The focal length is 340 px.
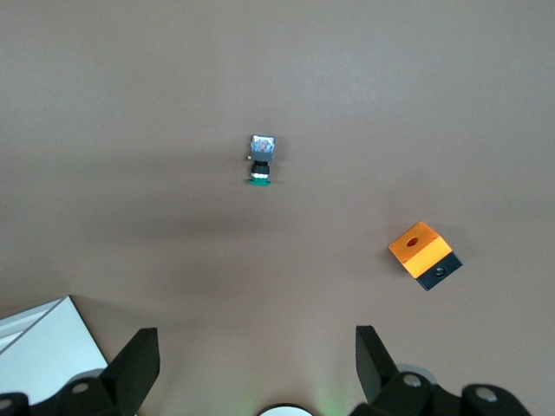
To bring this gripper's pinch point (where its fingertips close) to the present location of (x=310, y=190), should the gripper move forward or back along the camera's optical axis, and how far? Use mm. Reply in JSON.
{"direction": "forward", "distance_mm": 398}

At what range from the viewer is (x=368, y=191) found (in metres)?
0.562

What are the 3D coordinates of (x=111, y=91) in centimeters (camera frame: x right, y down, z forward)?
(-26.1, -18.3, 51.7)

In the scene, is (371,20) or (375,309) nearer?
(371,20)

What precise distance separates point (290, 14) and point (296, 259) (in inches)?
15.37

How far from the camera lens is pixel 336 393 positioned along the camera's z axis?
2.248ft

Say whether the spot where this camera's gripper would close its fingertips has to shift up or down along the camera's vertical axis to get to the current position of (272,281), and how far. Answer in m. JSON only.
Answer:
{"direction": "down", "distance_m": 0.071}

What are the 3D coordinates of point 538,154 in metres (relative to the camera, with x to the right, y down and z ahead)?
(0.425, -0.090, 0.544)

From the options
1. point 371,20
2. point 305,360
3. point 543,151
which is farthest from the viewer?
point 305,360

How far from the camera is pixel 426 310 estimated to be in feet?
2.063

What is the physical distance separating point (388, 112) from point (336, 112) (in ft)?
0.269

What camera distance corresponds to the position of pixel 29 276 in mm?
602

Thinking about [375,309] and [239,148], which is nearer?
[239,148]

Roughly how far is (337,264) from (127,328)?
41.5cm

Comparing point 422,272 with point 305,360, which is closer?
point 422,272

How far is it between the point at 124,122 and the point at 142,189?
0.110 metres

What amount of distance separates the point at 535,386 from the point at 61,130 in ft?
3.314

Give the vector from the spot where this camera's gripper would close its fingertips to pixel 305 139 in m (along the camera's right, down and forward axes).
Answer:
(0.052, -0.171, 0.375)

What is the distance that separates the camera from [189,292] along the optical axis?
2.012ft

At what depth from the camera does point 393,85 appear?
515 millimetres

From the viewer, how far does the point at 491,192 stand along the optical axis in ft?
1.847

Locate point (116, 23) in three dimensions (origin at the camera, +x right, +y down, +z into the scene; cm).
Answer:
(-24.1, -27.4, 49.0)

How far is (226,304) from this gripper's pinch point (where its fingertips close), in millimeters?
480

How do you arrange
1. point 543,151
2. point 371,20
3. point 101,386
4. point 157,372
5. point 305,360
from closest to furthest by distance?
point 101,386 → point 157,372 → point 371,20 → point 543,151 → point 305,360

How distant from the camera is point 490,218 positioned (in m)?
0.576

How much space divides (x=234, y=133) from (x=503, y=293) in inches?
22.33

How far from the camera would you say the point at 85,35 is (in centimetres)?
49.4
